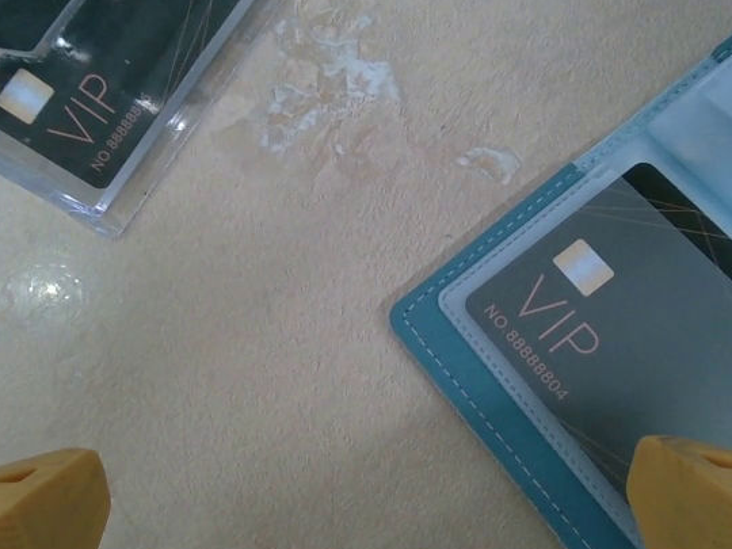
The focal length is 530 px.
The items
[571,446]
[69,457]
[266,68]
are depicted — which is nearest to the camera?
[69,457]

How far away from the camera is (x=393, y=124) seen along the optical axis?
0.143 meters

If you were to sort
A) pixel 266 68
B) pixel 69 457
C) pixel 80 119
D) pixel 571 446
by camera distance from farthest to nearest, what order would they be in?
pixel 266 68
pixel 80 119
pixel 571 446
pixel 69 457

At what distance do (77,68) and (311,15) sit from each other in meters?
0.067

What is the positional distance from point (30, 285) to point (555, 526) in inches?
6.02

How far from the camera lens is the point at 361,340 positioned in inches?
5.17

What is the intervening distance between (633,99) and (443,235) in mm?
59

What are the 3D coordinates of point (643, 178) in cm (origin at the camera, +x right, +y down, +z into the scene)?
(6.4, -2.2, 12.1)

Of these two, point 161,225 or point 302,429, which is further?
point 161,225

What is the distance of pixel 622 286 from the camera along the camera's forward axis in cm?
11.7

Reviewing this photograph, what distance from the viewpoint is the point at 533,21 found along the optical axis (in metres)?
0.143

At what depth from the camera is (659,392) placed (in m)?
0.110

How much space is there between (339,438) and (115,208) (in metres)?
0.090

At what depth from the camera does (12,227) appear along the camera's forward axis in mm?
159

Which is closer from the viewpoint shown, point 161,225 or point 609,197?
point 609,197

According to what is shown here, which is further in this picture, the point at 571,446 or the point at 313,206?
the point at 313,206

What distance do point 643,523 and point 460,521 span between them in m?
0.040

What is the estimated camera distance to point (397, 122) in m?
0.143

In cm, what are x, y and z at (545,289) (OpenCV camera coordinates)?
(4.0, 0.3, 11.9)

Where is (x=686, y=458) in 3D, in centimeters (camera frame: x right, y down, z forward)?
(4.9, 2.8, 8.0)

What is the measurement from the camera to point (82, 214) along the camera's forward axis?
5.62 inches

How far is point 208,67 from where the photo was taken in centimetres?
15.4

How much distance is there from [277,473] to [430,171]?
8.5cm
